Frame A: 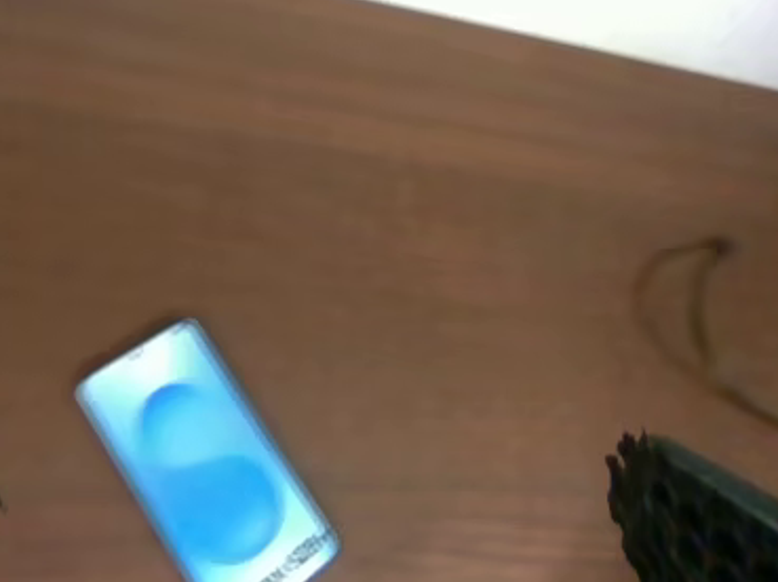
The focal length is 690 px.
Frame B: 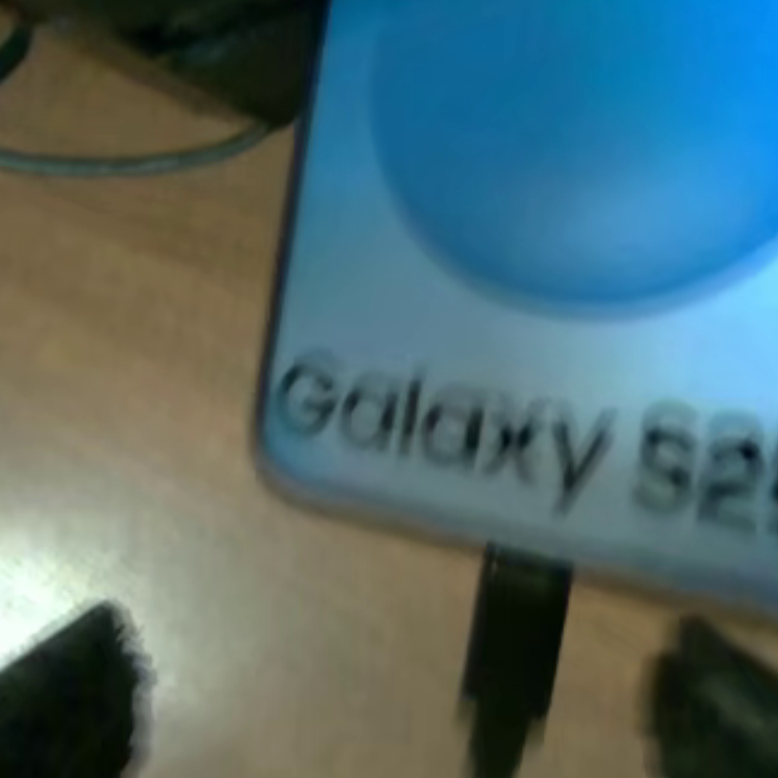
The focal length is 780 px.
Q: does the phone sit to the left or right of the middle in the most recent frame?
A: right
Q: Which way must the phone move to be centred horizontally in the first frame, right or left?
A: right
